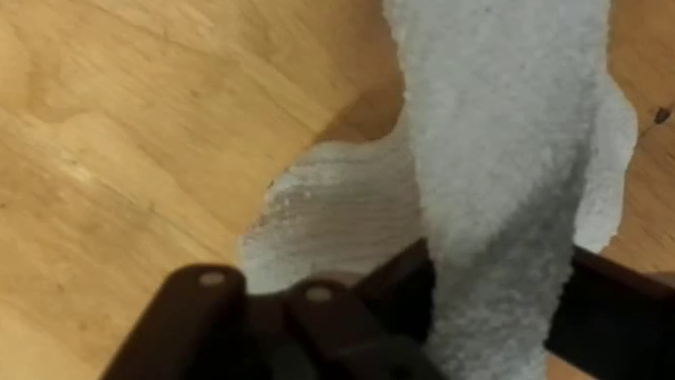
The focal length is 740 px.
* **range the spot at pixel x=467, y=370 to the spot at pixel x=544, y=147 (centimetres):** 4.6
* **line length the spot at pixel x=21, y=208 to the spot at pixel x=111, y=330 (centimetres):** 6.3
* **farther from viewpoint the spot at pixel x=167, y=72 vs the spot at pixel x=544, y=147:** spot at pixel x=167, y=72
